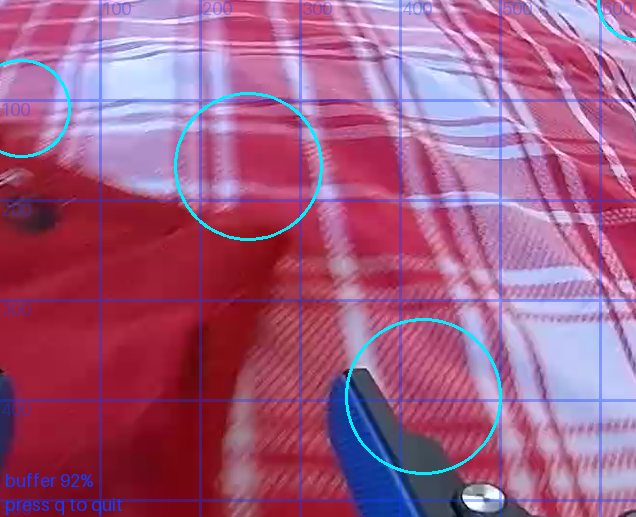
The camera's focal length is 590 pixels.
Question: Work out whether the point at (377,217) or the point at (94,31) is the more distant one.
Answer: My answer is the point at (94,31).

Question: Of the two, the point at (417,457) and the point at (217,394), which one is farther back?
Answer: The point at (217,394), by depth.

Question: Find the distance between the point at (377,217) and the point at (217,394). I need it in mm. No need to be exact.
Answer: About 104 mm apart.

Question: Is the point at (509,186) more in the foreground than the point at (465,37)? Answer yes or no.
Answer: yes

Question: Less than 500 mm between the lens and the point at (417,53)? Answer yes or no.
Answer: yes

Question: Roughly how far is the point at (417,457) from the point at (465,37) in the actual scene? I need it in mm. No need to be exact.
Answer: Best guess: 314 mm.

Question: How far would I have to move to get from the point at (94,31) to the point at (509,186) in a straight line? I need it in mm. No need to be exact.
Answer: Around 254 mm, point to point.

